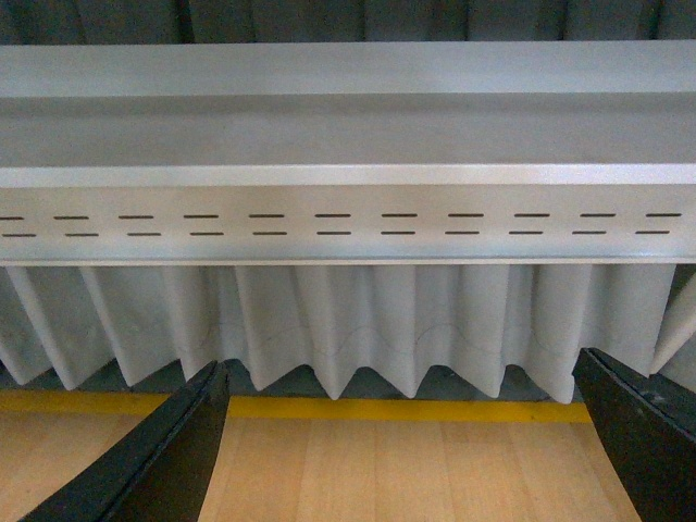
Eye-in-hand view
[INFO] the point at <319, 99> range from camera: 21.5 in
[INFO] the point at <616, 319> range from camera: 27.4 in
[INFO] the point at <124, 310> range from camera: 30.2 in
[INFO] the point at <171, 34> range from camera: 22.5 in
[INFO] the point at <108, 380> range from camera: 32.4 in
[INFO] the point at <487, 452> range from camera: 28.7 in
